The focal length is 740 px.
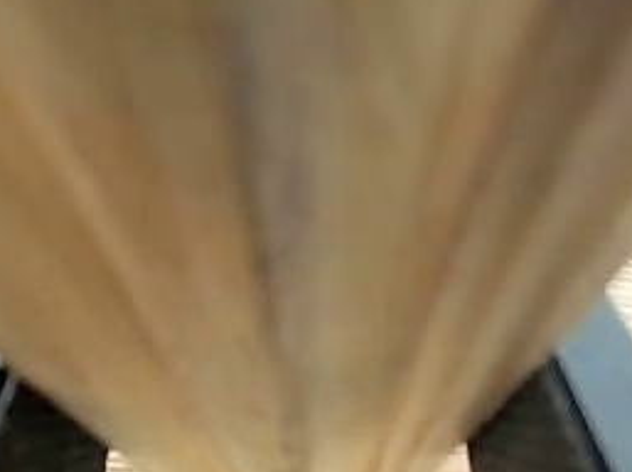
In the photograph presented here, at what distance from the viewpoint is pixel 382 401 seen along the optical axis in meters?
0.068

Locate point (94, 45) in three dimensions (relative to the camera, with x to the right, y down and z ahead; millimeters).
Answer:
(-12, -11, 41)

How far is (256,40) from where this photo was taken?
0.134ft

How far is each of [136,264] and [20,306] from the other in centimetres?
1.1

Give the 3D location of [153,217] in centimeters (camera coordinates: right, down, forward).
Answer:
(-1.1, -0.1, 5.1)

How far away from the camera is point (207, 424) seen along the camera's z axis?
0.230ft

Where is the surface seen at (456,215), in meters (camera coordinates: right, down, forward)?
(0.010, -0.001, 0.052)

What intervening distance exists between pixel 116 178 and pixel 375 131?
0.055 feet

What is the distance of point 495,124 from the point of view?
0.151 feet

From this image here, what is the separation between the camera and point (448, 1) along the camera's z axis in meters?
0.040

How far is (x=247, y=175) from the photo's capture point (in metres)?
0.048

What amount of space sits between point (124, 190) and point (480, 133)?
23 millimetres

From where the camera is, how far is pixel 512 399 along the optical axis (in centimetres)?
7.2

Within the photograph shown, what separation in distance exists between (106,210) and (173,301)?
0.010 metres

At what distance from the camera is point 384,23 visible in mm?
41

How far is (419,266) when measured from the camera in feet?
0.182
